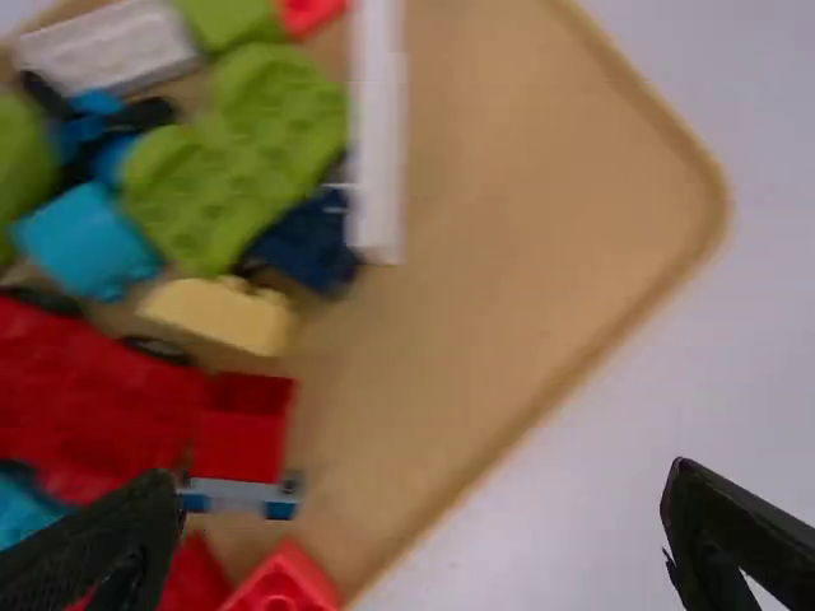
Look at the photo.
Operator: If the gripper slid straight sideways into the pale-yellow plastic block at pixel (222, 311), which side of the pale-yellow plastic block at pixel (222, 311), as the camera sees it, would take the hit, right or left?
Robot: Right.
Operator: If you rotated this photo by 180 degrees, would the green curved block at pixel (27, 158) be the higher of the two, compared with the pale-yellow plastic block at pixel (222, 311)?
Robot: No.
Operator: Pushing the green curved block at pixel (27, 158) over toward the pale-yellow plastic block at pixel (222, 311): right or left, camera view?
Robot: Right.
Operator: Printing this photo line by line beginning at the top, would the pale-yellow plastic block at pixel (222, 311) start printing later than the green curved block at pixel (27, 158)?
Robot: Yes.
